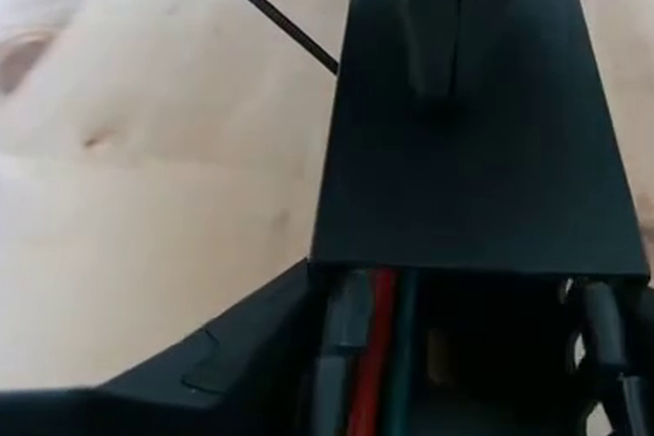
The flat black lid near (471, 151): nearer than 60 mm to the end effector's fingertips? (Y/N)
Y.

